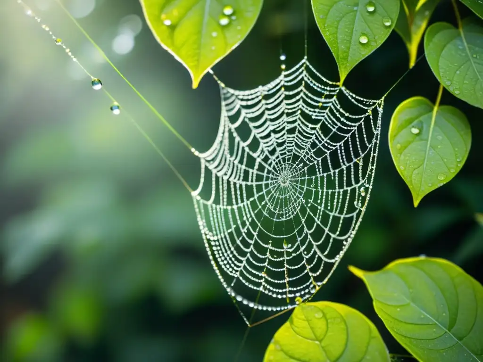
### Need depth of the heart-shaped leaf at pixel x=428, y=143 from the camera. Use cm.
The depth is 34.4 centimeters.

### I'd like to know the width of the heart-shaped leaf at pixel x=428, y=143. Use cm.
About 4.7 centimeters.

